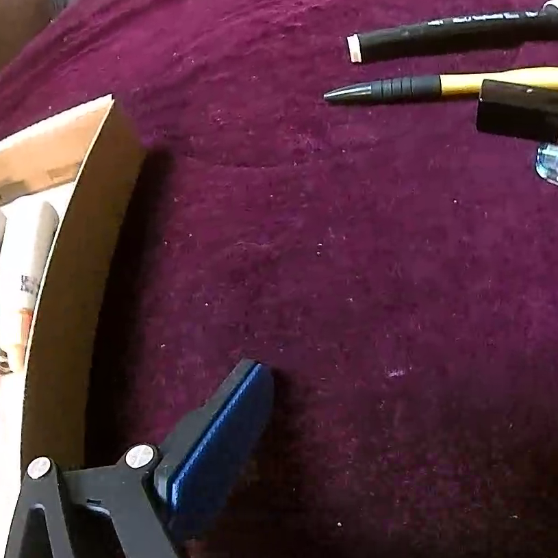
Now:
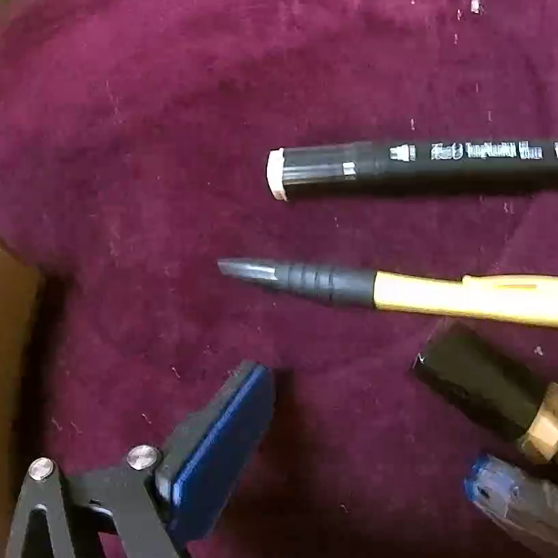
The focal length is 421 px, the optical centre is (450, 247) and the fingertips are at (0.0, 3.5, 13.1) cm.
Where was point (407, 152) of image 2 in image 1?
[436, 23]
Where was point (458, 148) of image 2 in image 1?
[468, 17]
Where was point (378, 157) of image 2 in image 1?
[421, 26]
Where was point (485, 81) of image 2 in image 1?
[468, 4]
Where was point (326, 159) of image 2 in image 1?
[386, 32]
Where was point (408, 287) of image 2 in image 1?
[462, 78]
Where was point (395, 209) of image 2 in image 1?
[435, 57]
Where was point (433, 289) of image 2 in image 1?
[476, 76]
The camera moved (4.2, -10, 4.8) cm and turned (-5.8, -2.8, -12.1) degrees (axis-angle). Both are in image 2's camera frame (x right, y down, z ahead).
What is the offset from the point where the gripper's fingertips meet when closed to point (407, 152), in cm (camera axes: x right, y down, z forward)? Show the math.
Match in image 1: (436, 23)
Lens distortion: too large to triangulate
Depth ≈ 13.3 cm
Right of the camera = (x − centre x) × depth ÷ focal length = (407 − 450) × 13.3 ÷ 421 = -1.4 cm
Down from the camera = (y − centre y) × depth ÷ focal length = (152 − 247) × 13.3 ÷ 421 = -3.0 cm
From the fingertips = (right, down, depth) − fingertips = (-1.4, -3.0, 13.3) − (0.0, 3.5, 13.1) = (-1.4, -6.5, 0.2) cm
Is that point where the fingertips would close? no
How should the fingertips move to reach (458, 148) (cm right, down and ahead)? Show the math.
Match in image 1: (468, 17)
Lens distortion: too large to triangulate
Depth ≈ 13.5 cm
Right of the camera = (x − centre x) × depth ÷ focal length = (458 − 450) × 13.5 ÷ 421 = 0.3 cm
Down from the camera = (y − centre y) × depth ÷ focal length = (148 − 247) × 13.5 ÷ 421 = -3.2 cm
From the fingertips = (right, down, depth) − fingertips = (0.3, -3.2, 13.5) − (0.0, 3.5, 13.1) = (0.3, -6.7, 0.4) cm
Is that point where the fingertips would close? no
